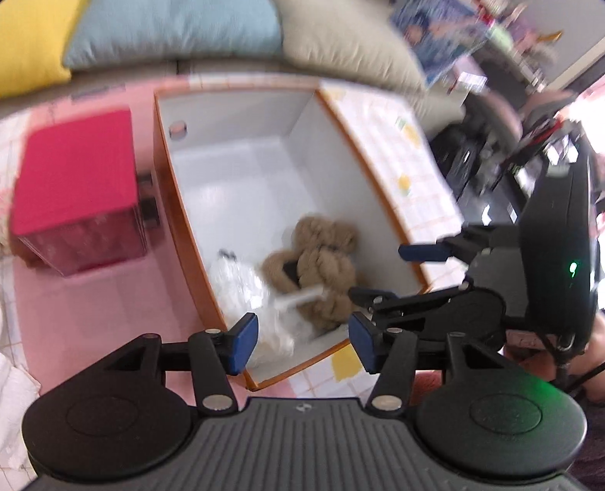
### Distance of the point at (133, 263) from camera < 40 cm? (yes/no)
yes

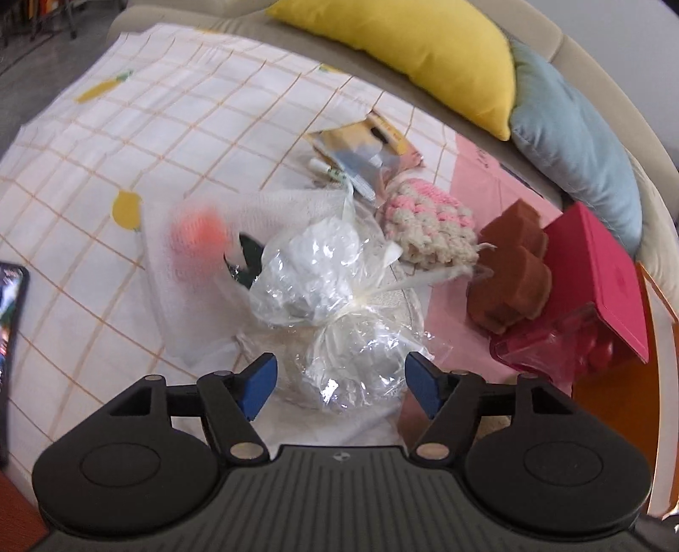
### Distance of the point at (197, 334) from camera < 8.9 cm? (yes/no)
no

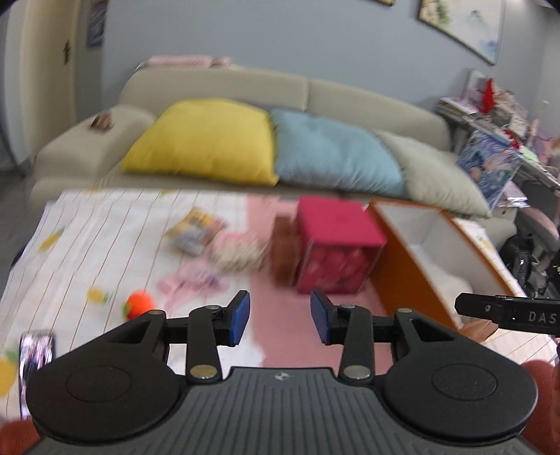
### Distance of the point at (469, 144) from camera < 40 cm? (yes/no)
no

